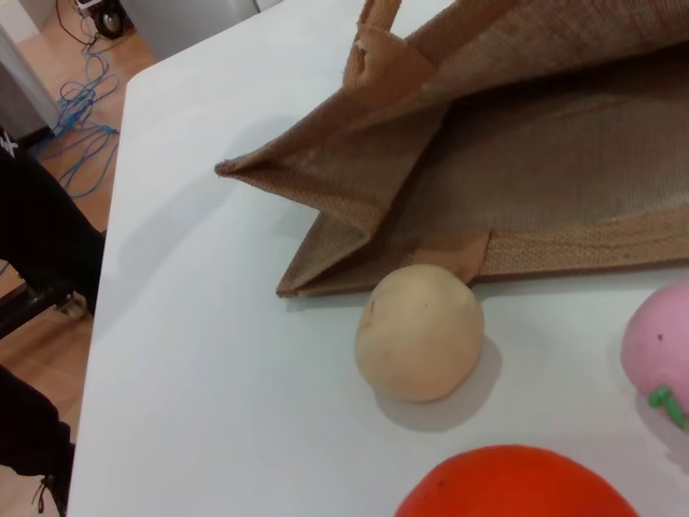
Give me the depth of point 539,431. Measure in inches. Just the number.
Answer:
10.1
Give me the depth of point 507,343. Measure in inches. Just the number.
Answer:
11.6
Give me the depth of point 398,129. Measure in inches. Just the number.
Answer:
14.4
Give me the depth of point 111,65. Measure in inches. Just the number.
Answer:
118.5
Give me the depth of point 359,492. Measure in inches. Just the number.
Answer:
10.5
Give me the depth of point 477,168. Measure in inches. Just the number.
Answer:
14.7
